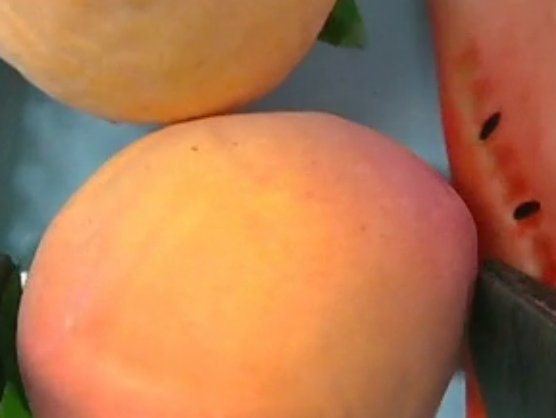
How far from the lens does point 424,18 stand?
0.511 feet

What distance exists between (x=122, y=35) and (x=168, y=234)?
3.0cm

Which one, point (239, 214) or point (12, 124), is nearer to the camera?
point (239, 214)

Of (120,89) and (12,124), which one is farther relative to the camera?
(12,124)

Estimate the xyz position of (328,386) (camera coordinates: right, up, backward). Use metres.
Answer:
(0.007, -0.024, -0.104)

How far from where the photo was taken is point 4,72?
17.5 cm

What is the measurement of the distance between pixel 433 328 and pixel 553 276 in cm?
2.3

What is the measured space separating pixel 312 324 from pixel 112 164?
43mm

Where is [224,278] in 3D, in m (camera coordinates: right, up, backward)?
(-0.007, -0.010, -0.105)

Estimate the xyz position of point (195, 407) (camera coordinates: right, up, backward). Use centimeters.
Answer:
(-1.1, -2.6, -10.2)

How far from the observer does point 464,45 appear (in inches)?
5.20

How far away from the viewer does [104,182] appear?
11.9 centimetres

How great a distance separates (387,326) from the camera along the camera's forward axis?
0.11m

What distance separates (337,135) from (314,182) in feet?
0.04

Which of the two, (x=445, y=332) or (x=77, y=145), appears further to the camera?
(x=77, y=145)

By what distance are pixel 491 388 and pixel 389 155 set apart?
5.0cm

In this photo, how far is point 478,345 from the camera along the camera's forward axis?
5.69 inches

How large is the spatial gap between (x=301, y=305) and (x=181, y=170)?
0.090ft

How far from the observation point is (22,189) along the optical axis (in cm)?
18.0

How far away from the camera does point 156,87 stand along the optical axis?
11.7cm

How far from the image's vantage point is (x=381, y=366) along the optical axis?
108mm
